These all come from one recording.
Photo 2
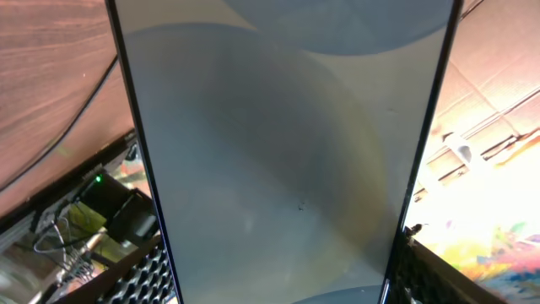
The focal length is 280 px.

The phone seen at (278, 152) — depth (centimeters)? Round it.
7
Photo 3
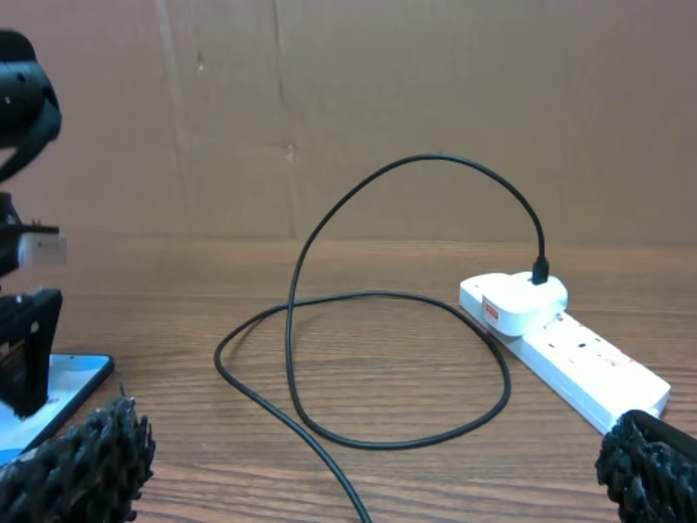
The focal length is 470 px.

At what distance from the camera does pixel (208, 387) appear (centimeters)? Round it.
39
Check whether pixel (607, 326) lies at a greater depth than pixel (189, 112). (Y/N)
N
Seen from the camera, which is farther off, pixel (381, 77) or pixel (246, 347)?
pixel (381, 77)
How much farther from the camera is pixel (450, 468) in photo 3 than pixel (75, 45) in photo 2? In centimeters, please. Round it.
5
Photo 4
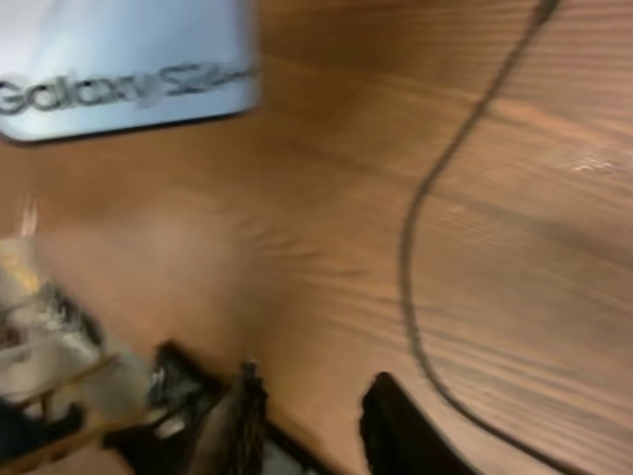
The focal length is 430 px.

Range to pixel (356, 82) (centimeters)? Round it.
36
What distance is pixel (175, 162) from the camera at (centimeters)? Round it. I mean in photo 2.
7
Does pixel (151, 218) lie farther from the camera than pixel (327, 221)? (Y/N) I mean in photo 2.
Y
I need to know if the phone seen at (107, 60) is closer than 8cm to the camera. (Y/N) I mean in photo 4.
N
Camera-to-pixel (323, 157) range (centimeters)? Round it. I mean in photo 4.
39
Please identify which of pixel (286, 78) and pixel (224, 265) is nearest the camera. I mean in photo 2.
pixel (286, 78)
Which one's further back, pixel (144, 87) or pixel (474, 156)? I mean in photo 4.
pixel (474, 156)
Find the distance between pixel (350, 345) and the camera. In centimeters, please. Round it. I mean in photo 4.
40
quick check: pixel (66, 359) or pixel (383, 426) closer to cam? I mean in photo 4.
pixel (383, 426)
